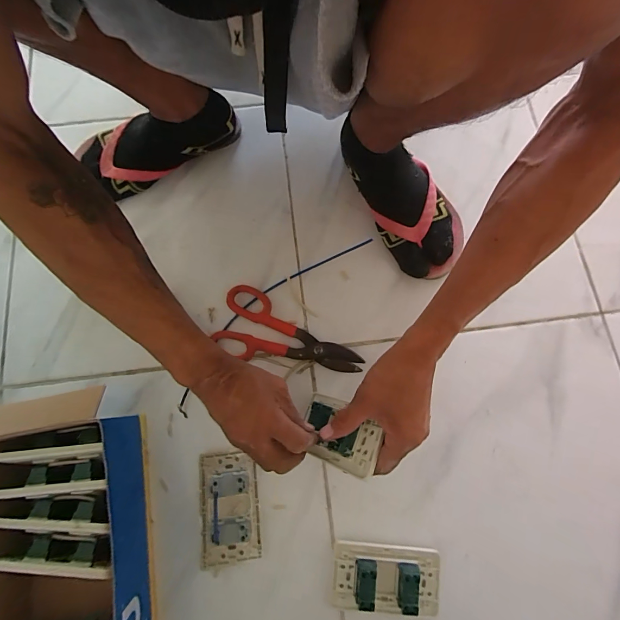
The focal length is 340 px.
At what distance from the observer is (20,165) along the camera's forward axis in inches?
9.21

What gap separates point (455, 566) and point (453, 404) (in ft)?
0.581

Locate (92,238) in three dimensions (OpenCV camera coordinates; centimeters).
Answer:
(-17.2, -5.7, 26.7)

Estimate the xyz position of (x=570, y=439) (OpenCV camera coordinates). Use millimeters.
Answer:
(320, 159, 416)

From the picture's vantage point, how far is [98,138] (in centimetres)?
47.6

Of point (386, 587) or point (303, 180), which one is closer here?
point (386, 587)

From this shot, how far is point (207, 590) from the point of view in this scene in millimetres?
384

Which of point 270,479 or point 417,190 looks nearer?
point 270,479

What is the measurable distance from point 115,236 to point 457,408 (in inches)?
16.71

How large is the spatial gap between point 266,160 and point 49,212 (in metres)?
0.334

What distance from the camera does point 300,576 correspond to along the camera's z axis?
38.5 centimetres

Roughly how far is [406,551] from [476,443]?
15.0 centimetres

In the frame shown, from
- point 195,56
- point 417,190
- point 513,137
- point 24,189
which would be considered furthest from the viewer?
point 513,137

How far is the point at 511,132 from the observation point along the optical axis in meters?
0.511

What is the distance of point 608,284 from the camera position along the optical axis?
462 mm

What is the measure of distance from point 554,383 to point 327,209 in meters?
0.381

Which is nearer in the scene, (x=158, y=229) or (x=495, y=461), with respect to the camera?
(x=495, y=461)

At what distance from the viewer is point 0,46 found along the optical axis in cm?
20.2

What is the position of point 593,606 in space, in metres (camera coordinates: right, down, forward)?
(0.318, 0.333, 0.380)

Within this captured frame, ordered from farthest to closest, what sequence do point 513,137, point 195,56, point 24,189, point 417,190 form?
point 513,137
point 417,190
point 195,56
point 24,189

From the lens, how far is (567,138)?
0.255 metres

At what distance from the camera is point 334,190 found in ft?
1.642

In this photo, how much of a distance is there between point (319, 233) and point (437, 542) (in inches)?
16.14
